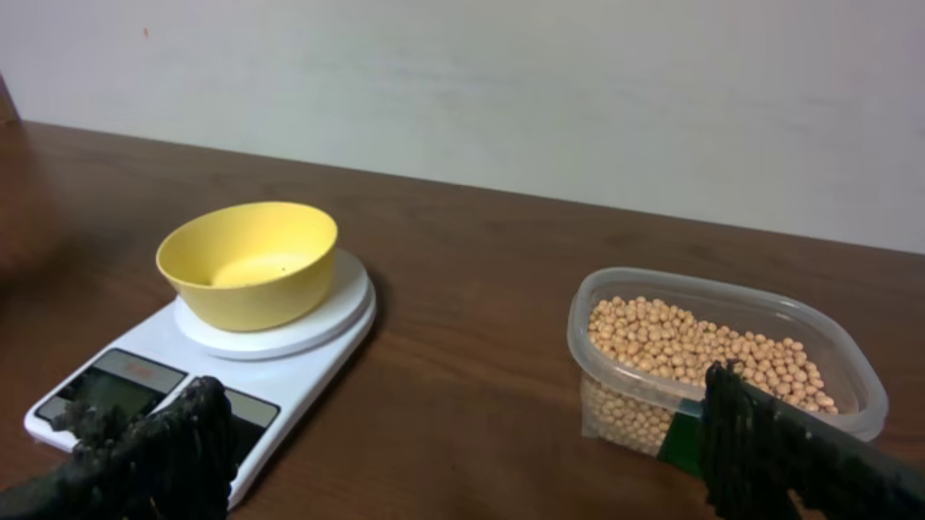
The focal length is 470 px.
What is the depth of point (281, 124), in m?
0.68
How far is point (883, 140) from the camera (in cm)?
46.5
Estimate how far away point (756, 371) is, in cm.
27.9
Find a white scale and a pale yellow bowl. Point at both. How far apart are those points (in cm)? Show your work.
White scale: at (275, 366), depth ≈ 30.7 cm
Pale yellow bowl: at (246, 259), depth ≈ 36.9 cm
Offset across the image ≈ 8.4 cm
Depth offset = 36.9 - 30.7 = 6.2 cm
Total distance = sqrt(offset across the image^2 + depth offset^2) = sqrt(8.4^2 + 6.2^2) = 10.4 cm
